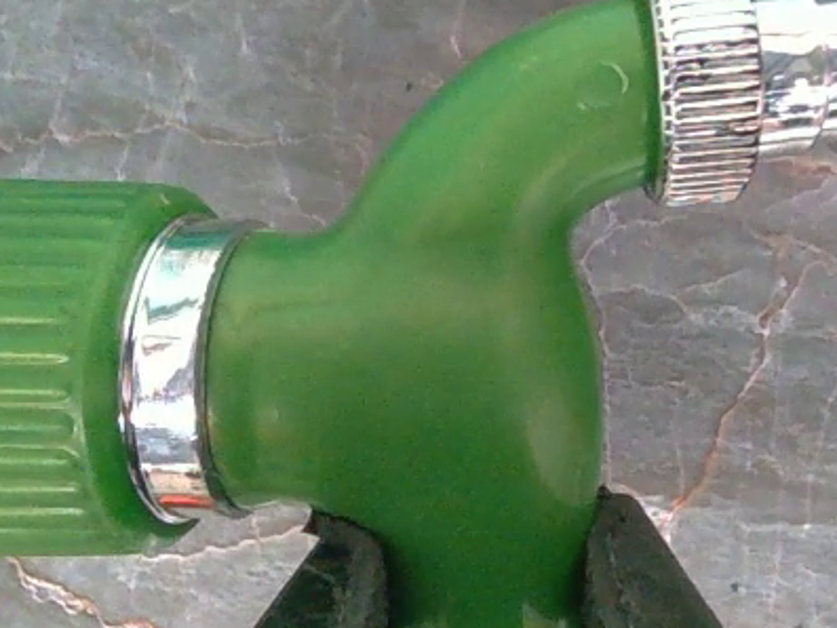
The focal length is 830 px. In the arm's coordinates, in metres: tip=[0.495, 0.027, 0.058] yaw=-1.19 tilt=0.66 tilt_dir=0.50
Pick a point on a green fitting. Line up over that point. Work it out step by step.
Green fitting: pixel (443, 386)
Going straight down, the gripper lands at: (504, 578)
Gap right in the image ~ -0.003 m
Gap up in the image ~ 0.019 m
Image right, in the arm's axes = (cos(yaw), sin(yaw)) = (cos(-1.19), sin(-1.19)) = (0.372, -0.928)
Image up, in the arm's axes = (-sin(yaw), cos(yaw)) = (0.928, 0.372)
Move = gap right * image right + gap up * image up = -0.003 * (0.372, -0.928) + 0.019 * (0.928, 0.372) = (0.017, 0.010) m
Target = tip + move = (0.495, 0.027) + (0.017, 0.010) = (0.512, 0.037) m
Distance to move = sqrt(0.017**2 + 0.010**2) = 0.01972 m
Lined up before the move (within 0.02 m)? 0.01972 < 0.02, so yes
